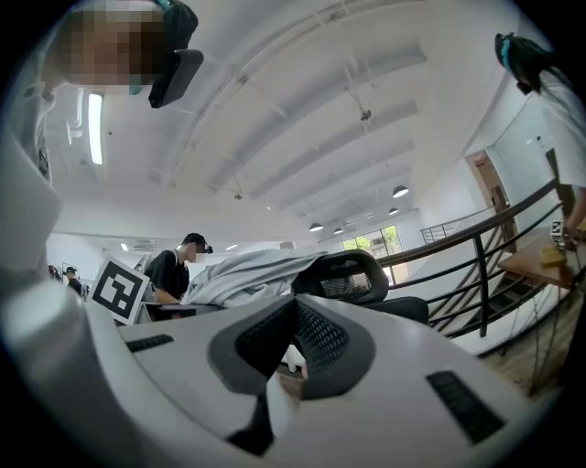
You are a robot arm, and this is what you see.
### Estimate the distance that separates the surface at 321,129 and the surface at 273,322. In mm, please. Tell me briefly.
The 3D distance between the surface at 321,129 and the surface at 273,322 comes to 3353 millimetres.

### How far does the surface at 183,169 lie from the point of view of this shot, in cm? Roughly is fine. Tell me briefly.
In this image, the depth of the surface at 183,169 is roughly 240 centimetres.

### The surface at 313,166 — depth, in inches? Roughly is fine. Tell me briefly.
From where the picture was taken, the surface at 313,166 is about 142 inches away.

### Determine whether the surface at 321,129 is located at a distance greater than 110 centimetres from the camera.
yes

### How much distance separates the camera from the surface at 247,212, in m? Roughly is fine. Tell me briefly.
From where the picture was taken, the surface at 247,212 is about 4.51 metres away.

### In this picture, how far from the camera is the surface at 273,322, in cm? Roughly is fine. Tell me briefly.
From the lens, the surface at 273,322 is about 8 centimetres away.

